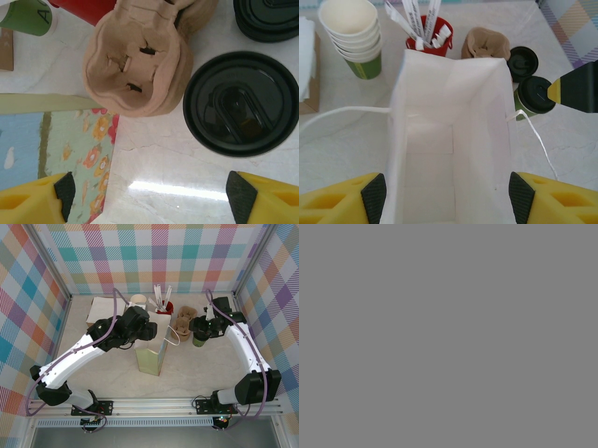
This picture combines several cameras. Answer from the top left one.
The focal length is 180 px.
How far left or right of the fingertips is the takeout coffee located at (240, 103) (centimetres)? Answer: 7.1 centimetres right or so.
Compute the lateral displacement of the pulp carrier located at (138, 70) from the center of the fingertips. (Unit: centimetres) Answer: Just about 1.4 centimetres left.
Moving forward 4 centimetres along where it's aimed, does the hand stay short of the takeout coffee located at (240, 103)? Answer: yes
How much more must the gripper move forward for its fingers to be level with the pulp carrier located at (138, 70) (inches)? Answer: 6.3 inches or so.
